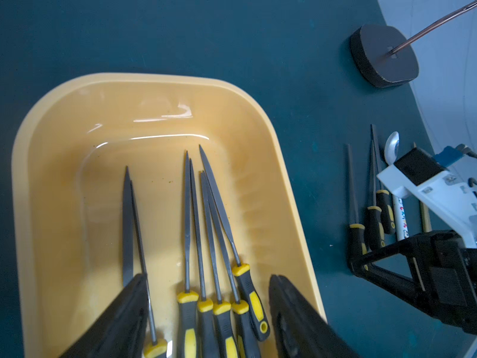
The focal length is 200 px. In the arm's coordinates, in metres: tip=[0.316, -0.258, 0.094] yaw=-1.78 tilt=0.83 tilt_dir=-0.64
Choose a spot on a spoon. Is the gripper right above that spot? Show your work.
Spoon: pixel (391, 144)
Spot straight below the gripper: (171, 264)
Error right in the picture ≈ 0.357 m
Error up in the picture ≈ 0.152 m
Picture right, in the arm's axes = (cos(yaw), sin(yaw)) = (cos(-1.78), sin(-1.78)) = (-0.208, -0.978)
Picture up, in the arm's axes = (-sin(yaw), cos(yaw)) = (0.978, -0.208)
Move = error right × picture right + error up × picture up = 0.357 × (-0.208, -0.978) + 0.152 × (0.978, -0.208) = (0.074, -0.381) m
New position = tip + move = (0.316, -0.258) + (0.074, -0.381) = (0.390, -0.639) m
Distance to move = √(0.074² + (-0.381)²) = 0.388 m
Lined up (within 0.02 m)? 0.388 ≥ 0.02, so no
